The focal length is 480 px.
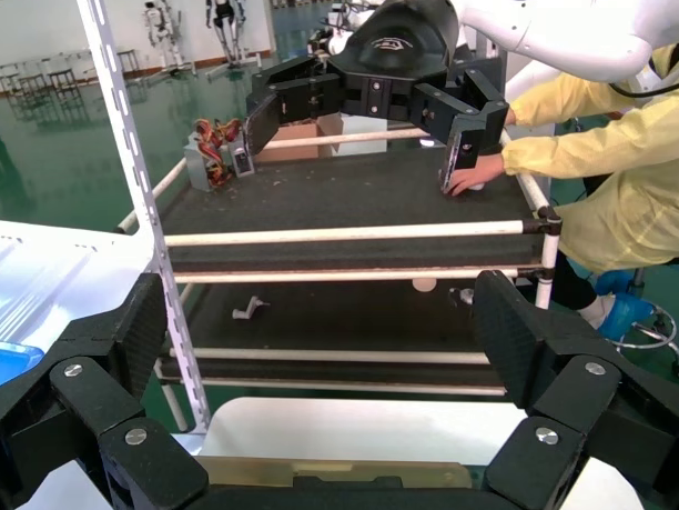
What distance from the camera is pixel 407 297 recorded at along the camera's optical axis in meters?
1.49

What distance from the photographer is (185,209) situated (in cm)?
134.8

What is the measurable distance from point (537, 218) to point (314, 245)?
0.48 m

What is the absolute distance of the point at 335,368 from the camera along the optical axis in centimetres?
128.5

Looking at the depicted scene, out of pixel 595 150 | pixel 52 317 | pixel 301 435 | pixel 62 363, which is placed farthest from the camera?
pixel 595 150

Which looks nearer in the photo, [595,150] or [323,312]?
[595,150]

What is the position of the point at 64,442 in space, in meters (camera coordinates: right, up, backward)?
(-0.060, -0.041, -0.098)

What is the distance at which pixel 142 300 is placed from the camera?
0.433ft

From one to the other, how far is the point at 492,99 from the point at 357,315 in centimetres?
114.5

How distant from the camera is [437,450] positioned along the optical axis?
28.05 inches

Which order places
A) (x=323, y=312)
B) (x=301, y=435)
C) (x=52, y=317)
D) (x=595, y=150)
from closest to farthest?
(x=52, y=317) < (x=301, y=435) < (x=595, y=150) < (x=323, y=312)

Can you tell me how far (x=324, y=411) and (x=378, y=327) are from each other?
633mm

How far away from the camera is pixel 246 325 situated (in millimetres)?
1417

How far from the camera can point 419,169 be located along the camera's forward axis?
4.786 ft

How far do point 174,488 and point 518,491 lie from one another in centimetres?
5.3

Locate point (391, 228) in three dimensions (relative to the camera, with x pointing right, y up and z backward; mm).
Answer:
(111, 59, -1094)

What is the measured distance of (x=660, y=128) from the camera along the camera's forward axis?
0.97 m

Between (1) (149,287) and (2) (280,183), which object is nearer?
(1) (149,287)

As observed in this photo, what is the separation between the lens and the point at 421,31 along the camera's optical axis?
0.35 m

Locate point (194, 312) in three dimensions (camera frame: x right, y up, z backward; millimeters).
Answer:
(-456, -182, -1476)

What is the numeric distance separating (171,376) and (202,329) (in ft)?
0.63

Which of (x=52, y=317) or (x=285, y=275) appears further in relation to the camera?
(x=285, y=275)

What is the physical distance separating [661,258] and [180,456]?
1.41m
